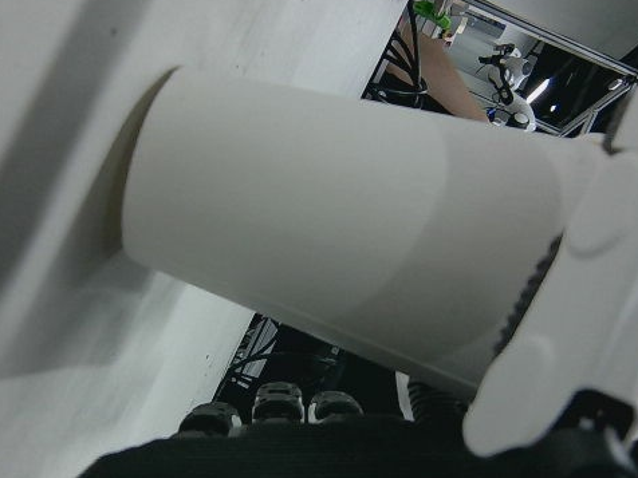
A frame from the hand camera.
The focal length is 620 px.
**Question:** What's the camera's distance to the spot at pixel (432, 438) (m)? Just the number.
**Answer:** 0.103

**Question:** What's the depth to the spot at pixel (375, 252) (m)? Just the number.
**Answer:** 0.124

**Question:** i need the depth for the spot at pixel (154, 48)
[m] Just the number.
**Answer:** 0.132

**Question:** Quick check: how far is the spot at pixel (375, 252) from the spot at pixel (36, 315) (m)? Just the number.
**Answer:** 0.076

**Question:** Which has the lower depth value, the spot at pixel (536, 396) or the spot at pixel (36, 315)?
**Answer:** spot at pixel (536, 396)

